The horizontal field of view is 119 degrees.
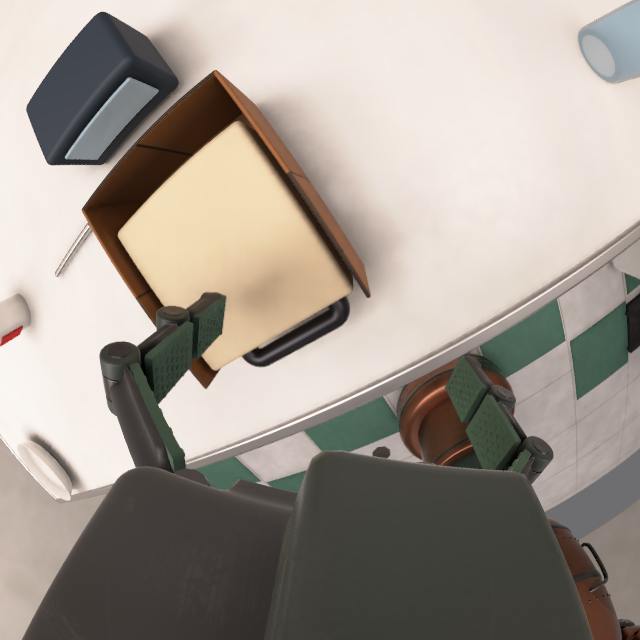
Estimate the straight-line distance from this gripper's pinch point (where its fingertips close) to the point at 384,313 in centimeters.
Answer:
11.1

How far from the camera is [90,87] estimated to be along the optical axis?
0.14m

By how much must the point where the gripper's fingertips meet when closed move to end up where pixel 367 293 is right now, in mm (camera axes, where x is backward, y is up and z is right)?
(-6, 30, 15)

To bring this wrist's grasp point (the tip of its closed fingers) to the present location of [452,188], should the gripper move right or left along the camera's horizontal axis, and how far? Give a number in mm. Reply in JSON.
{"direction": "right", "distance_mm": 97}

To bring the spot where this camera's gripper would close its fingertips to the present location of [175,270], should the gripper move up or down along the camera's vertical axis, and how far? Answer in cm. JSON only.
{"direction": "up", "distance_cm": 4.8}

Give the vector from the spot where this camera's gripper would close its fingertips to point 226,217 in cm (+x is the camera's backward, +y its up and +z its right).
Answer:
(-0.6, 7.8, -7.1)

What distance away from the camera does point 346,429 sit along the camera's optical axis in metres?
1.40

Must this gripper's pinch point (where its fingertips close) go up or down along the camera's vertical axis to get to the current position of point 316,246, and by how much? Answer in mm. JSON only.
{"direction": "up", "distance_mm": 58}

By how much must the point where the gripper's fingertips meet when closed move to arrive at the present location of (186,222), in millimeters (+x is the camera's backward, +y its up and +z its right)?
(-9, 78, -100)

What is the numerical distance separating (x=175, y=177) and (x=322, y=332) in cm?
15.1

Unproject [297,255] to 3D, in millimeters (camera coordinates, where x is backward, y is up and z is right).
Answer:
(-183, 39, -14)

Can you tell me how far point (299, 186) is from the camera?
157 millimetres

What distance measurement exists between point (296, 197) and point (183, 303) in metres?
0.11

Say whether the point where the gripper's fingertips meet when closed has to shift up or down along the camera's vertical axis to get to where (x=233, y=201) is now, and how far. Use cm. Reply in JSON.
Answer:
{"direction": "up", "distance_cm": 8.6}

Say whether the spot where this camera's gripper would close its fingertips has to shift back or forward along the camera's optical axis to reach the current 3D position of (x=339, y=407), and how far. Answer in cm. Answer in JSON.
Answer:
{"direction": "forward", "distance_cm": 13.7}

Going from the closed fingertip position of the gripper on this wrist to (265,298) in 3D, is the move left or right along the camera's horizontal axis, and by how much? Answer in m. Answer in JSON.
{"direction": "left", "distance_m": 0.048}

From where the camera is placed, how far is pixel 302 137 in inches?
8.61

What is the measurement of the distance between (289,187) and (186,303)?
0.11 m

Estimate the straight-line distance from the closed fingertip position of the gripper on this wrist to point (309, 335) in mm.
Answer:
61

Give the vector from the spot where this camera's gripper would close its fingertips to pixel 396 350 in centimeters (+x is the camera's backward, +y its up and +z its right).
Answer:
(-11.2, -1.5, 6.0)
